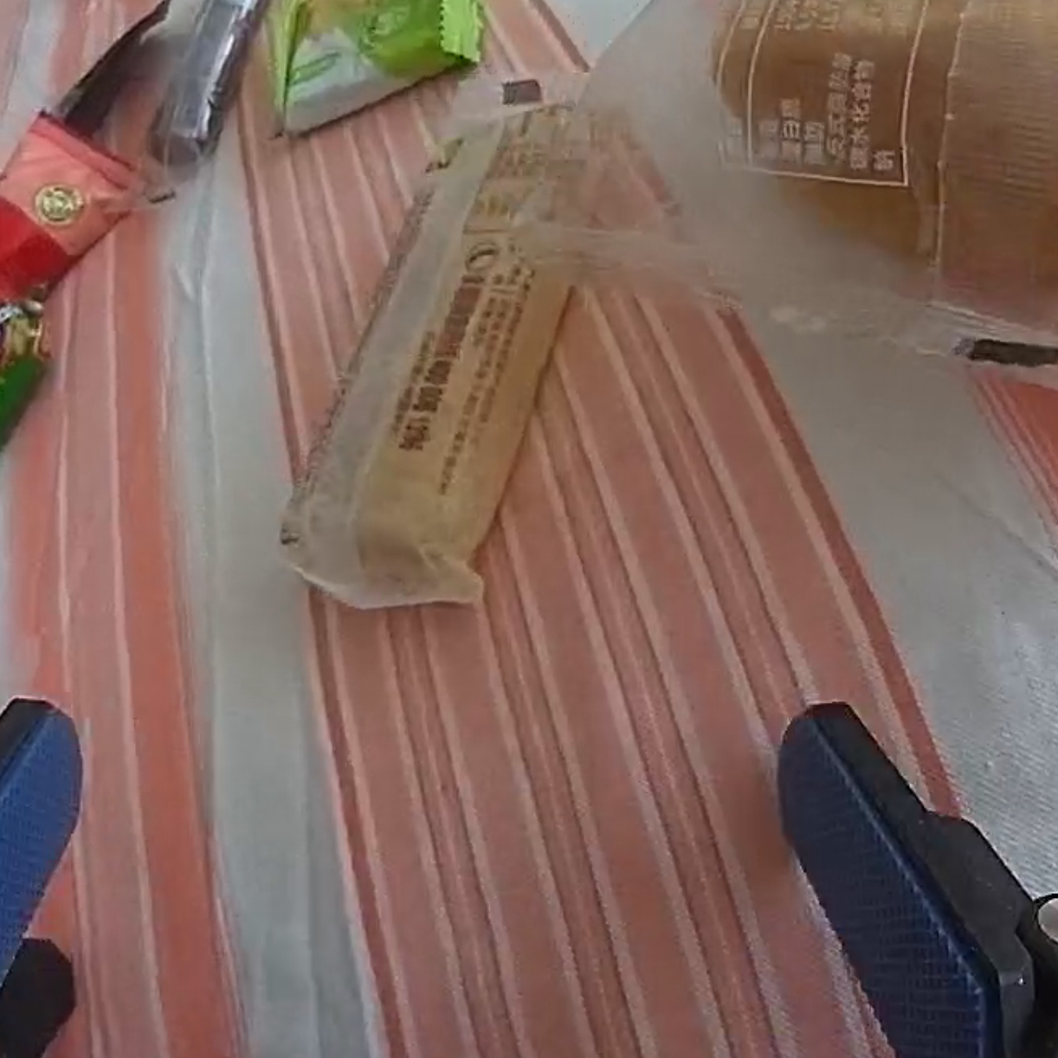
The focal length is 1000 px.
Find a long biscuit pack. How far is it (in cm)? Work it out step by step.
Location: (450, 378)
Edges: (364, 330), (539, 384)
Span in the image = √((539 - 364)² + (384 - 330)²) = 183 px
Physical span ≈ 3.1 cm
Depth = focal length · physical span / span in the image = 1000 · 3.1 / 183 = 16.9 cm
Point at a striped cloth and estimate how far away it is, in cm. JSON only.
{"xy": [595, 991], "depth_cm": 11.5}
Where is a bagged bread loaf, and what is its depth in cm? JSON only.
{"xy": [999, 39], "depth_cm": 8.4}
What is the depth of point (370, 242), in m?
0.20
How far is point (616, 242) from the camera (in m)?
0.12
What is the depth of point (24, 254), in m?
0.25
